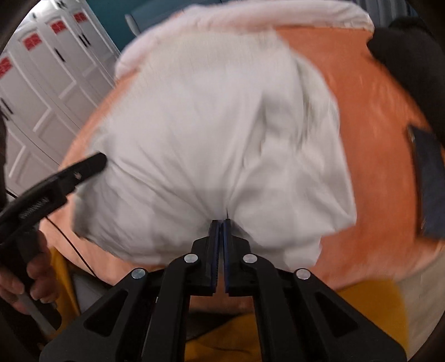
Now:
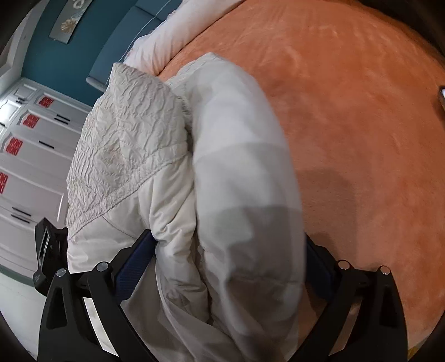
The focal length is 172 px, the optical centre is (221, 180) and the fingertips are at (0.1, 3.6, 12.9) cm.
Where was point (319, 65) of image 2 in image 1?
[344, 90]
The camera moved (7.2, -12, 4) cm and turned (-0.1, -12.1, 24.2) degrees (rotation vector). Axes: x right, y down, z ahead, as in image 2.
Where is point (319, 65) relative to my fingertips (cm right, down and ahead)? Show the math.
Same point in image 1: (344, 90)
Lens distortion: too large to triangulate
Estimated depth ~ 11.5 cm
Right of the camera ~ 9.3 cm
Down from the camera ~ -10.9 cm
Offset = (right, down, depth) - fingertips = (9.3, -10.9, 11.5) - (0.1, 3.6, 12.9) = (9.2, -14.5, -1.4) cm
Is that point where the fingertips would close? no
